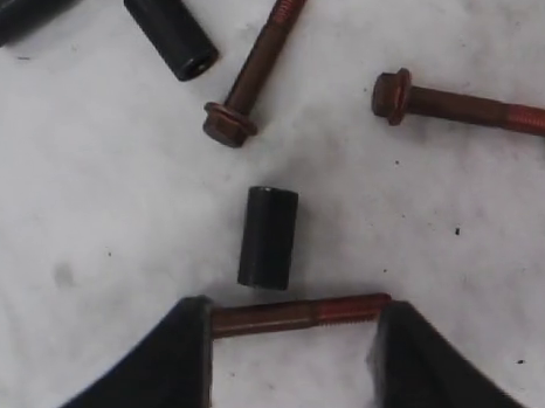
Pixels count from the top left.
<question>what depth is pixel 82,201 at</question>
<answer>Somewhere near 21.0 cm.</answer>
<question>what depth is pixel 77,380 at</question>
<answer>Somewhere near 20.7 cm.</answer>
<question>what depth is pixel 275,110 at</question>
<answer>Somewhere near 21.0 cm.</answer>
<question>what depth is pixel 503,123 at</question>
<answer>Somewhere near 20.2 cm.</answer>
